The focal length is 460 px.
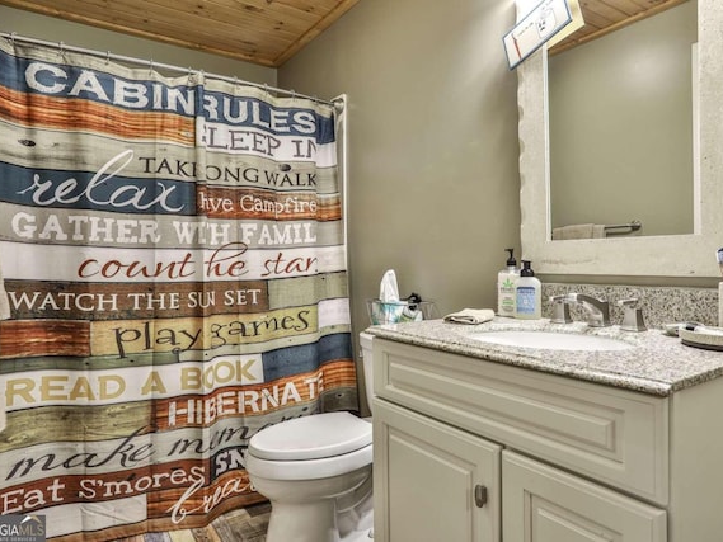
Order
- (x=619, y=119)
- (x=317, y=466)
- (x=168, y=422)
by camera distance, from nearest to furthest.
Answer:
(x=619, y=119), (x=317, y=466), (x=168, y=422)

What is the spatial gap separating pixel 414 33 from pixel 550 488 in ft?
5.84

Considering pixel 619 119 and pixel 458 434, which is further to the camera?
pixel 619 119

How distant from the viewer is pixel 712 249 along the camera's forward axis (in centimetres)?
107

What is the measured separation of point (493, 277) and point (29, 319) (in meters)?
1.69

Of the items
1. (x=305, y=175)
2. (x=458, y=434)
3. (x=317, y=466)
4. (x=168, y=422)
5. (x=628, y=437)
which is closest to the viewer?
(x=628, y=437)

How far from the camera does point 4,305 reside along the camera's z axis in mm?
1365

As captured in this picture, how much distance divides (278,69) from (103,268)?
1.91 m

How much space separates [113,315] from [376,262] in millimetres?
1136

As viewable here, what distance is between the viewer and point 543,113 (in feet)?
4.69

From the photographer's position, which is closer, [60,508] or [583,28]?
[583,28]

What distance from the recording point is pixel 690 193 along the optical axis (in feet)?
3.65

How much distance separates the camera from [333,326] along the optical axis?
91.0 inches

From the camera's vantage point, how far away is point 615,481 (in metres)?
0.74

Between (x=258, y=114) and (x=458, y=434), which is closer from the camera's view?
(x=458, y=434)

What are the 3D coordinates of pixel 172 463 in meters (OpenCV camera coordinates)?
(-0.79, 0.81, 1.93)

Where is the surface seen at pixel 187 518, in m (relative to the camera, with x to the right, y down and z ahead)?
(-0.73, 1.04, 1.94)

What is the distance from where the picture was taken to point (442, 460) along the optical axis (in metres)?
1.06

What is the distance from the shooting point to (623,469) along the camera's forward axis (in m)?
0.73

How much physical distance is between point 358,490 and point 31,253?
152cm

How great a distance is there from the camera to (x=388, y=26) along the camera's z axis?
2072mm

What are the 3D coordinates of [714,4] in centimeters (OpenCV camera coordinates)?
(83, -62, 106)

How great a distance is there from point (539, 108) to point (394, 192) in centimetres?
77
